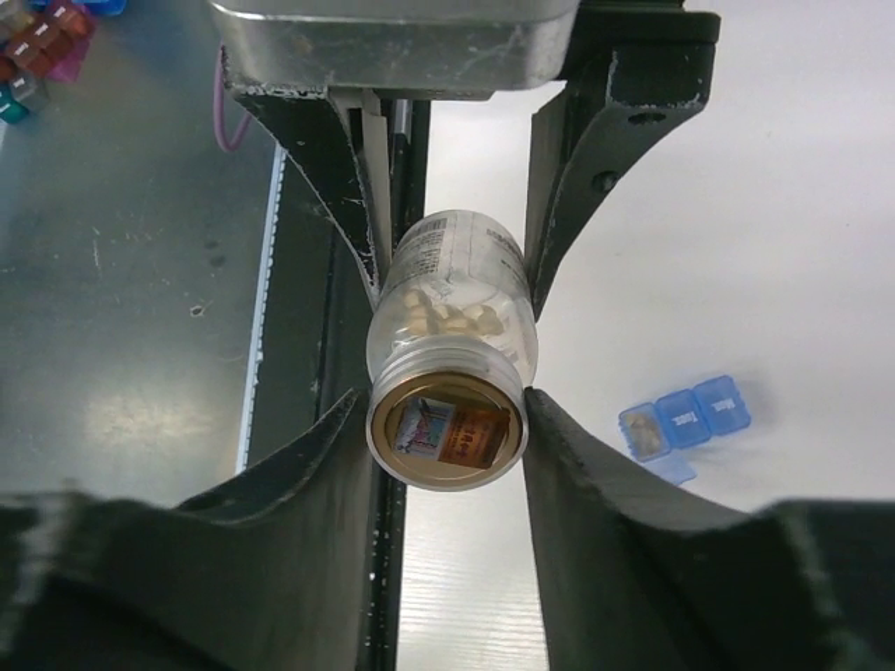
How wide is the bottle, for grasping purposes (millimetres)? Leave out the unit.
52
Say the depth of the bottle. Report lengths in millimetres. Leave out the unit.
138
